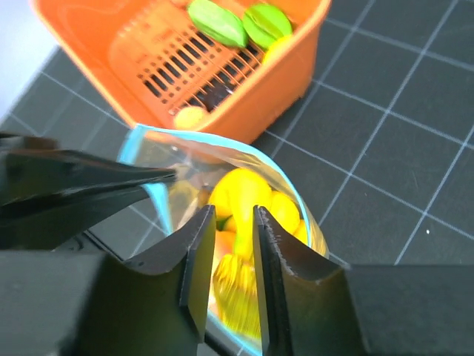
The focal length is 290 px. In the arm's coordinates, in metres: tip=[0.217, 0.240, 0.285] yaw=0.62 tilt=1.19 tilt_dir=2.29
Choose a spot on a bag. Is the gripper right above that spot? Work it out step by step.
Bag: at (203, 157)
Spot straight below the gripper: (285, 247)
Gap right in the image ≈ -0.043 m
Gap up in the image ≈ 0.059 m
Image right, in the arm's axes = (cos(yaw), sin(yaw)) = (cos(0.62), sin(0.62)) = (0.814, 0.581)
Image up, in the arm's axes = (-sin(yaw), cos(yaw)) = (-0.581, 0.814)
Move = gap right × image right + gap up × image up = -0.043 × (0.814, 0.581) + 0.059 × (-0.581, 0.814) = (-0.069, 0.023) m
Goal = tip + move = (0.217, 0.240) + (-0.069, 0.023) = (0.148, 0.263) m
Length of the move = √((-0.069)² + 0.023²) = 0.073 m
Lined up (within 0.02 m)? 0.073 ≥ 0.02, so no
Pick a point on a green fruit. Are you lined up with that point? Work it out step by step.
Green fruit: at (265, 24)
Spot straight below the gripper: (285, 247)
Gap right in the image ≈ -0.005 m
Gap up in the image ≈ 0.308 m
Image right, in the arm's axes = (cos(yaw), sin(yaw)) = (cos(0.62), sin(0.62)) = (0.814, 0.581)
Image up, in the arm's axes = (-sin(yaw), cos(yaw)) = (-0.581, 0.814)
Move = gap right × image right + gap up × image up = -0.005 × (0.814, 0.581) + 0.308 × (-0.581, 0.814) = (-0.183, 0.248) m
Goal = tip + move = (0.217, 0.240) + (-0.183, 0.248) = (0.034, 0.488) m
Length of the move = √((-0.183)² + 0.248²) = 0.308 m
Lined up (within 0.02 m)? 0.308 ≥ 0.02, so no
